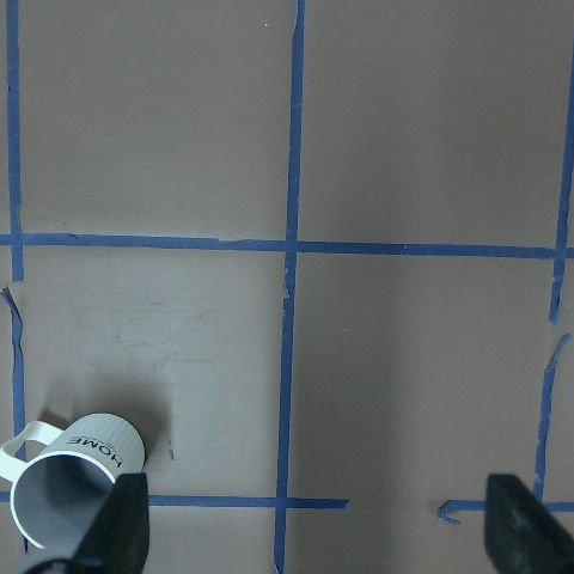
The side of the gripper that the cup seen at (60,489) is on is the left.
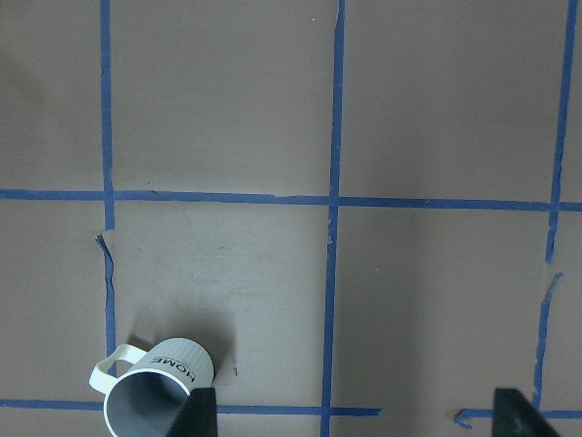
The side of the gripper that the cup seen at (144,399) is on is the left.
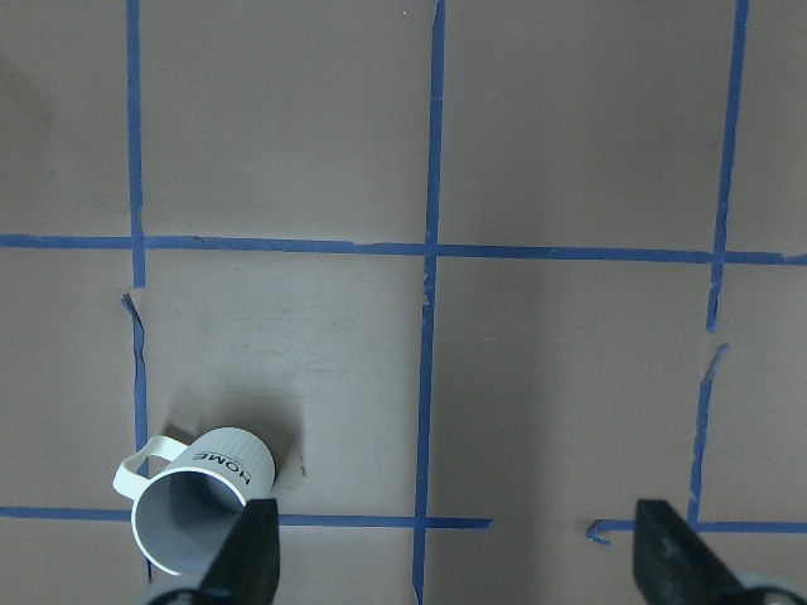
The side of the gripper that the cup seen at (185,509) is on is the left.
